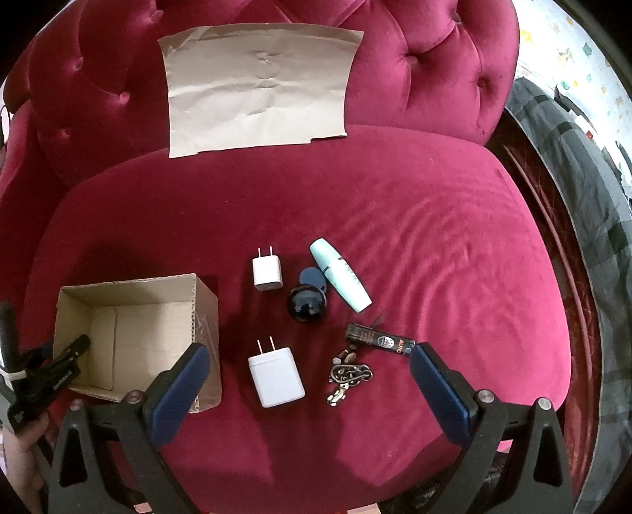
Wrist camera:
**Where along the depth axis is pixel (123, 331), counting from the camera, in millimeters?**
228 mm

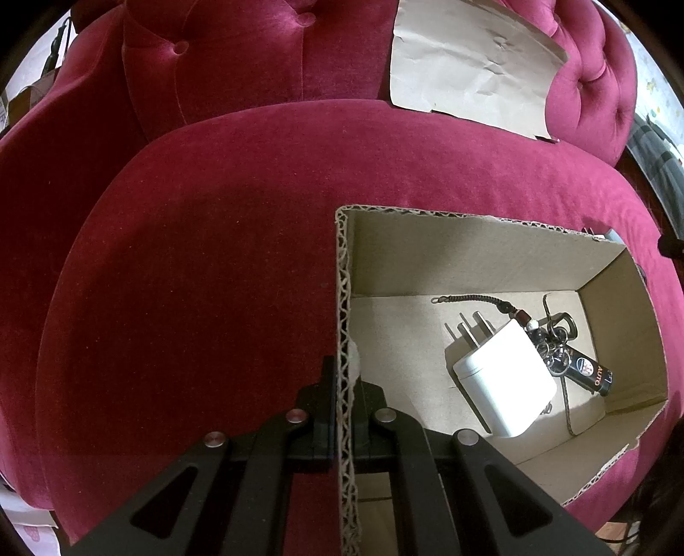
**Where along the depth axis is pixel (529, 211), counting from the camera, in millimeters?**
189 mm

